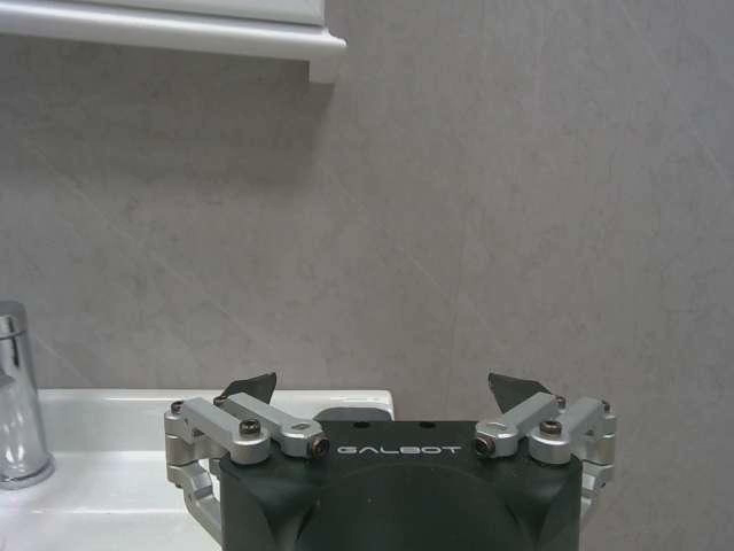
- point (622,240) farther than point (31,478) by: 9.8 centimeters
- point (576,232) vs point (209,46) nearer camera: Point (209,46)
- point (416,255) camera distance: 53.9 centimeters
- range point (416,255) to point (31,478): 47.7 centimeters
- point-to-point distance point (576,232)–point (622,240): 6.3 centimeters
